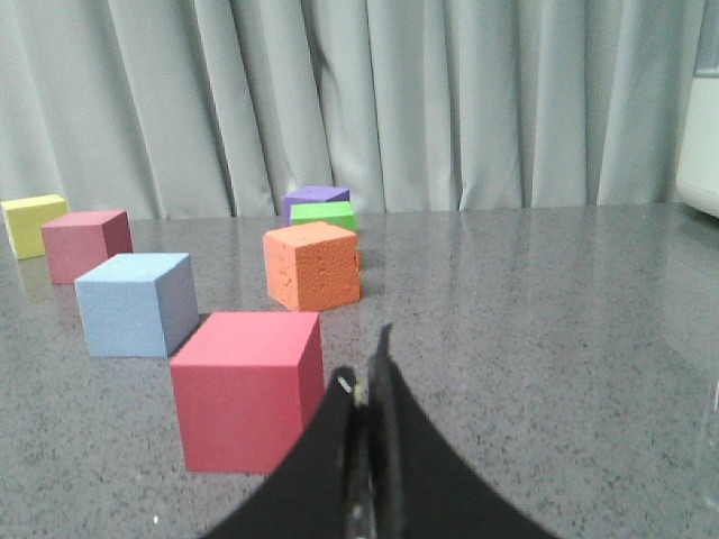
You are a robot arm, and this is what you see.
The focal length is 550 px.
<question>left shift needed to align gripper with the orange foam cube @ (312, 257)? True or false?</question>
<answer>true</answer>
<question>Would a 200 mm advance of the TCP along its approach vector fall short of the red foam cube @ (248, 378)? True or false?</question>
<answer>false</answer>
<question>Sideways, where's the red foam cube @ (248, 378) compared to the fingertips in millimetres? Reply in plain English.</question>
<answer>About 54 mm left, I think.</answer>
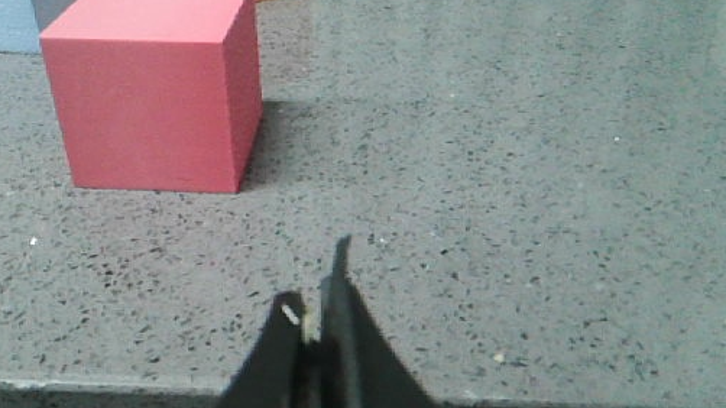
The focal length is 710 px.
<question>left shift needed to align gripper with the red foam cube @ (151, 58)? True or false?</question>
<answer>true</answer>
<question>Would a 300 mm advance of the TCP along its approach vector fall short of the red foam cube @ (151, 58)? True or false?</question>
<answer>false</answer>
